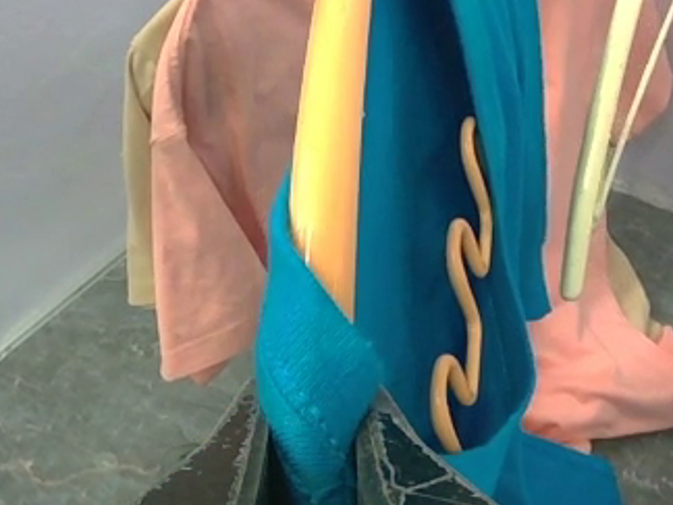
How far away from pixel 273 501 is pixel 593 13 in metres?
0.624

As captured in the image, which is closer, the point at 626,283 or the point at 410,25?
the point at 410,25

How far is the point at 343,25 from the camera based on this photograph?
156mm

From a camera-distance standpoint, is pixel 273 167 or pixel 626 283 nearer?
pixel 273 167

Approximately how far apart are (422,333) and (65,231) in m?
0.896

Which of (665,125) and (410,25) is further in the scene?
(665,125)

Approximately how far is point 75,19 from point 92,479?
0.504 m

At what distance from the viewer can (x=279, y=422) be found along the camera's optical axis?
11.2 centimetres

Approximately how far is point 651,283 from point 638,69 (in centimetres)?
22.1

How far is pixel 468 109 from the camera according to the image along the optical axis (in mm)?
213

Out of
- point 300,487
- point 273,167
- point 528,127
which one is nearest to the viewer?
point 300,487

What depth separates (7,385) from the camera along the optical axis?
88.1cm

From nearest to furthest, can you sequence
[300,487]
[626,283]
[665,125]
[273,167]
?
[300,487], [273,167], [626,283], [665,125]

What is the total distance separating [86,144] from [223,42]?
53.7 centimetres

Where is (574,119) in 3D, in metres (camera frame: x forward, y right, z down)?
(0.660, 0.190, -0.106)

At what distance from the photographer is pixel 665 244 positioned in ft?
2.763

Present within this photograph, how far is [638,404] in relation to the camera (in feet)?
2.189

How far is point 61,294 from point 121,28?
32.3 cm

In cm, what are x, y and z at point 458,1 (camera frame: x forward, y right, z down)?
(20.2, 3.0, -6.1)

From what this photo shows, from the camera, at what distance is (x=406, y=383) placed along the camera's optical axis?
18.1 cm

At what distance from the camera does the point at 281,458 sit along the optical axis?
0.363 ft

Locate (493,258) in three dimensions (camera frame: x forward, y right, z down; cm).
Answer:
(20.9, 4.0, 0.2)

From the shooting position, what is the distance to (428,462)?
0.100 metres
